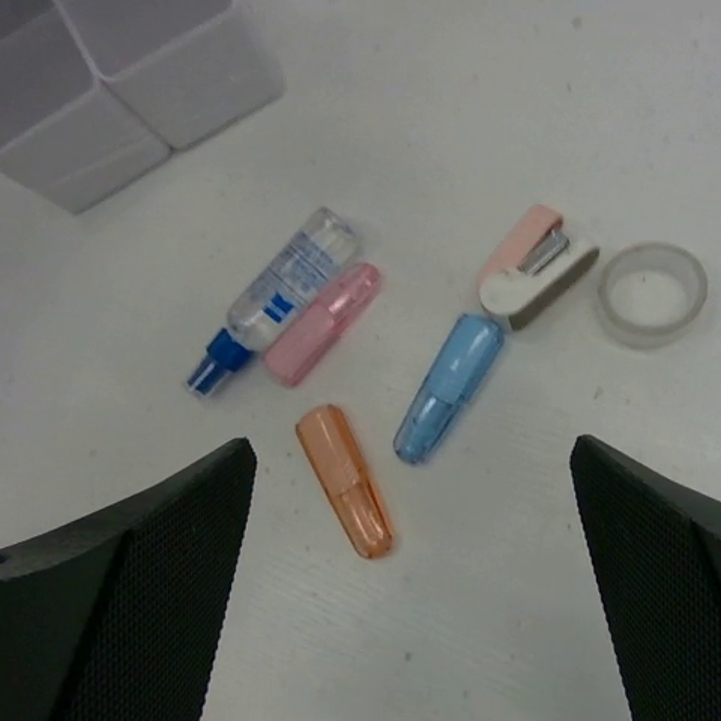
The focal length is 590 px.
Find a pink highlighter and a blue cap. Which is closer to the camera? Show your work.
Pink highlighter: pixel (349, 293), depth ≈ 33.8 cm
Blue cap: pixel (472, 346), depth ≈ 30.6 cm
Compare the depths: 30.6 < 33.8
Answer: blue cap
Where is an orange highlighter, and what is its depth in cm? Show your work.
Pixel: (325, 434)
Opposite edges: (313, 409), (382, 556)
Size in pixels = sqrt((382 - 313)^2 + (556 - 409)^2) = 162 px
Real size ≈ 8.5 cm
Depth = focal length * real size / size in pixels = 590 * 8.5 / 162 = 31.0 cm
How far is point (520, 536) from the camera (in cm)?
29.0
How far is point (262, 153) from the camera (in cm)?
39.5
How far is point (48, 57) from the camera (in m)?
0.361
